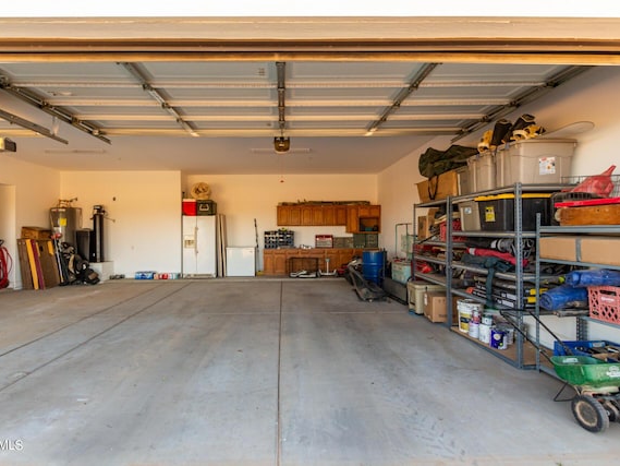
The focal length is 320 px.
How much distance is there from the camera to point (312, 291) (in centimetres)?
677

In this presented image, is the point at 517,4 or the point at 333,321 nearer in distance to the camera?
the point at 517,4

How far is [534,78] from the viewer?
2.95 metres

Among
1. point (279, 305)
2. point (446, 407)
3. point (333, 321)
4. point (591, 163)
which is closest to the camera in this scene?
point (446, 407)

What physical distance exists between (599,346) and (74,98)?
17.0ft

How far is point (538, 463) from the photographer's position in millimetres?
1739

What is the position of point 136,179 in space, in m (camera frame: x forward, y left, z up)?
(8.69, 4.87, 1.50)

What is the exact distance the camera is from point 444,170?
4314mm

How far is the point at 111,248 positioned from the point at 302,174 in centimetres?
583

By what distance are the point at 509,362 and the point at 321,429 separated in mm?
2066

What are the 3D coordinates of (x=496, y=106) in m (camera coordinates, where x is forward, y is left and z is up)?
(3.63, -2.06, 1.40)

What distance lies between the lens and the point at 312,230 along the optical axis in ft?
31.6

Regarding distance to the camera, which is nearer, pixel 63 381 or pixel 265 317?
pixel 63 381

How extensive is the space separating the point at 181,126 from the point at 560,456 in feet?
14.5

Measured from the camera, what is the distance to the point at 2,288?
265 inches

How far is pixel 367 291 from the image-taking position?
5.87 metres

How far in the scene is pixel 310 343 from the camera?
11.8 feet

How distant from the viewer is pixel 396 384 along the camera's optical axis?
103 inches

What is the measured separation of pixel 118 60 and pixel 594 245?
324cm

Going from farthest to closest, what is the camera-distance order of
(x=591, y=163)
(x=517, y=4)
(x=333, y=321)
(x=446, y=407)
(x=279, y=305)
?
(x=279, y=305) > (x=333, y=321) > (x=591, y=163) > (x=446, y=407) > (x=517, y=4)

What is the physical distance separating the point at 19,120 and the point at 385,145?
5612 millimetres

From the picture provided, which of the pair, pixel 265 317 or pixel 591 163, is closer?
pixel 591 163

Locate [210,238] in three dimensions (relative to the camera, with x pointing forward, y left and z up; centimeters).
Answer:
(877, 279, -15)
